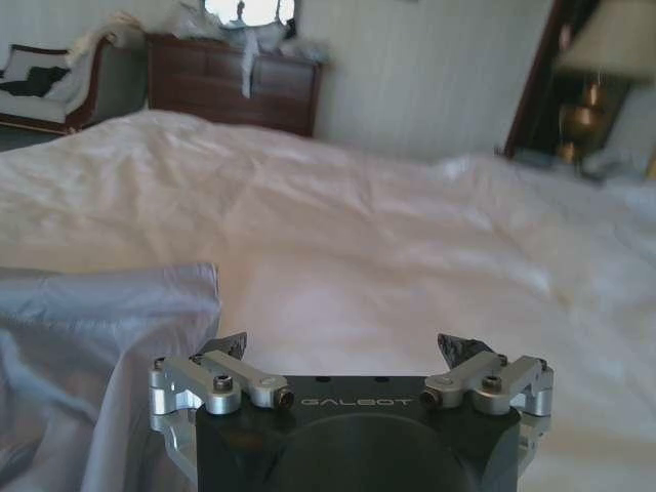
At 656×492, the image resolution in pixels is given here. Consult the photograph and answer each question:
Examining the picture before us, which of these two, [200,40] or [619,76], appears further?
[200,40]

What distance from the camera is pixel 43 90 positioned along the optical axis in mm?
2633

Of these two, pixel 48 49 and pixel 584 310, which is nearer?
pixel 584 310

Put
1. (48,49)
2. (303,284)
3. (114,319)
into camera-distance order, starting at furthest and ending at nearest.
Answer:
(48,49) → (303,284) → (114,319)

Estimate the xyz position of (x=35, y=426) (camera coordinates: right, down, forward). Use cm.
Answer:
(-19.7, 12.2, 27.2)

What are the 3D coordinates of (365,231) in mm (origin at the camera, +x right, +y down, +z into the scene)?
(77, -32, 733)

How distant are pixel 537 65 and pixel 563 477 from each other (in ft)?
11.092

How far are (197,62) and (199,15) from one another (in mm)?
303

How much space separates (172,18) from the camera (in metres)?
2.626

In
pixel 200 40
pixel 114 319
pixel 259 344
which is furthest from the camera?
pixel 200 40

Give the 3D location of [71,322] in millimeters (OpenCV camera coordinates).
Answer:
(-214, 63, 338)

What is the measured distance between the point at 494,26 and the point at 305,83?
151.6 cm

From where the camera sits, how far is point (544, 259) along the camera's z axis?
2.232ft

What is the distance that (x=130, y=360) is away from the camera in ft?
0.959

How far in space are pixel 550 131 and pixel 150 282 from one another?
3460 millimetres

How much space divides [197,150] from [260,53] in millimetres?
1869

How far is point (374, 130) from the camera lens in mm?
3308

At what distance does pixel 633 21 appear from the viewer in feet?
5.541

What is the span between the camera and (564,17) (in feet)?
9.226

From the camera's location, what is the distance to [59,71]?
2866 mm

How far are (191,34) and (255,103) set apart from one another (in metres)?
0.598

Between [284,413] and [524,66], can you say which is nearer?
[284,413]

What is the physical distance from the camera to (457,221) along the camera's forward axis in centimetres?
86.9
